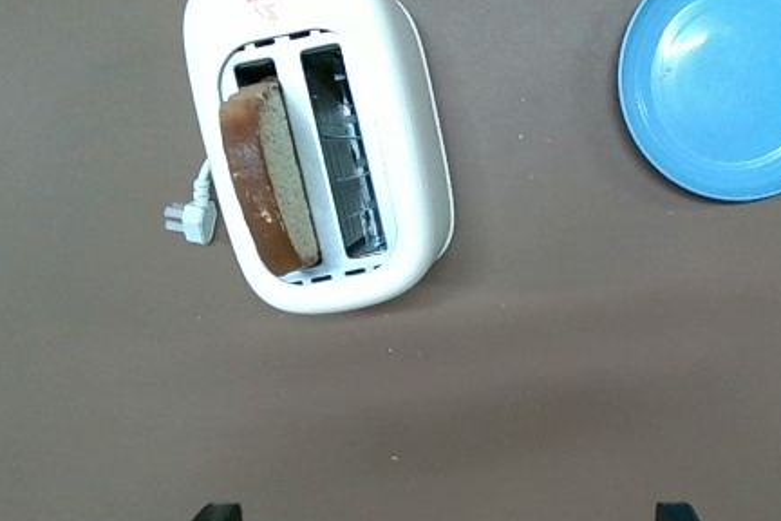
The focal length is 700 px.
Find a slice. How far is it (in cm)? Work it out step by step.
Pixel: (255, 123)
Opposite edges: (245, 88), (290, 272)
Apparent size = √((290 - 245)² + (272 - 88)²) = 189 px
True size ≈ 10.3 cm
Depth = focal length · true size / apparent size = 700 · 10.3 / 189 = 38.1 cm
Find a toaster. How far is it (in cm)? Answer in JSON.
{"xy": [302, 20], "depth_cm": 41.3}
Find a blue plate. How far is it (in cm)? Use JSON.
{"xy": [745, 46], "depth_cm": 56.3}
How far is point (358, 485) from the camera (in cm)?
63.3
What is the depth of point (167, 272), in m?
0.603
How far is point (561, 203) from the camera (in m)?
0.591
